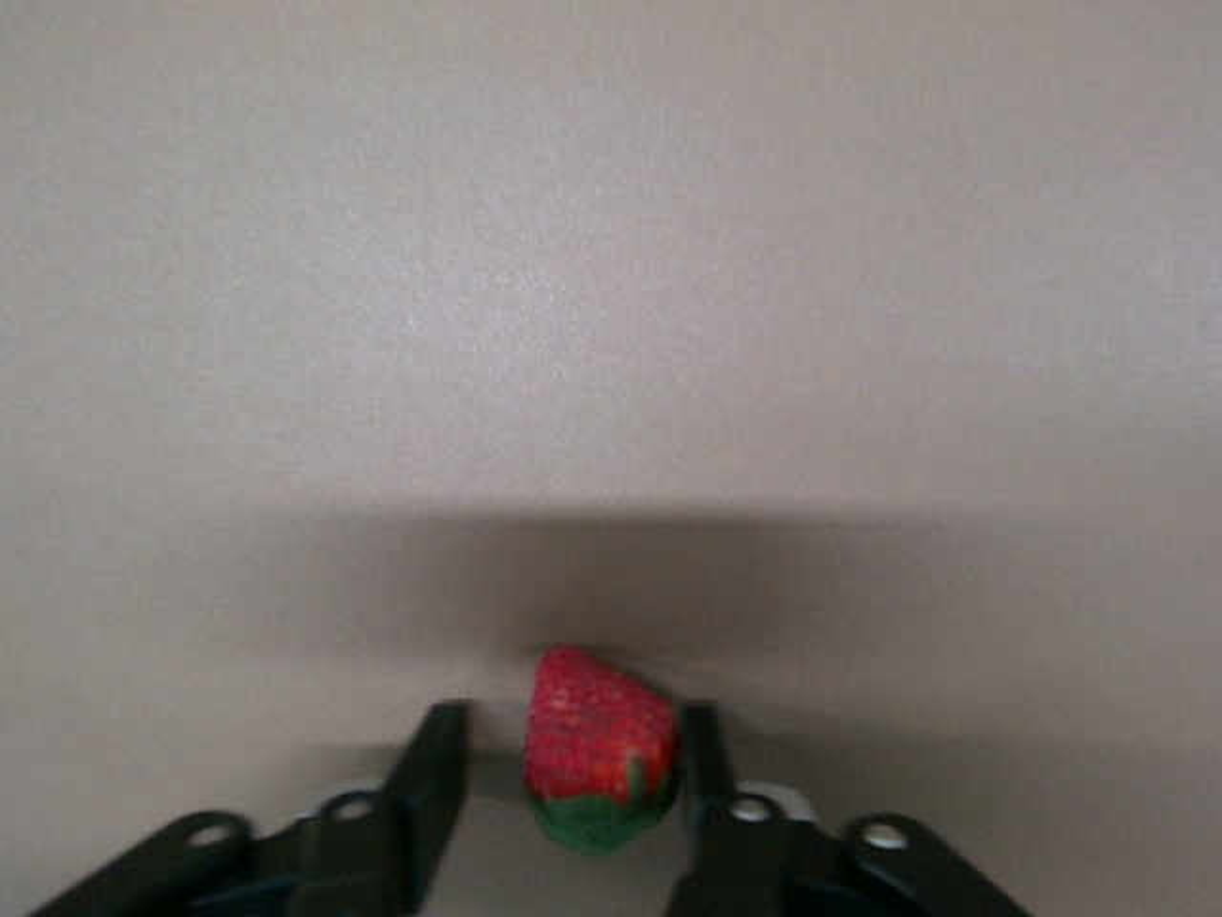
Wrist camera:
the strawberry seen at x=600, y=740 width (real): 3 cm
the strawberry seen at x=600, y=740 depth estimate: 13 cm
